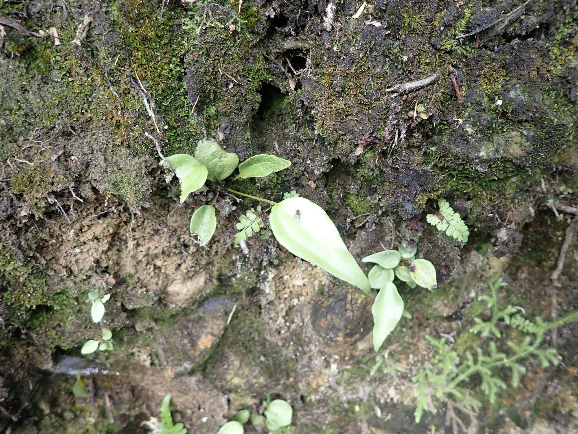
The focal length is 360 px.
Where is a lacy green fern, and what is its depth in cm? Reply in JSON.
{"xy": [449, 221], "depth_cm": 16.5}
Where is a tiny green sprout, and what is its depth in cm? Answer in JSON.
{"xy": [389, 290], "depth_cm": 17.6}
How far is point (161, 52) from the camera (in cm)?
14.4
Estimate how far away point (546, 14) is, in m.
0.137
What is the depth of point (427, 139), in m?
0.156
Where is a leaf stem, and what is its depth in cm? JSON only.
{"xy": [253, 197], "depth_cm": 16.4}
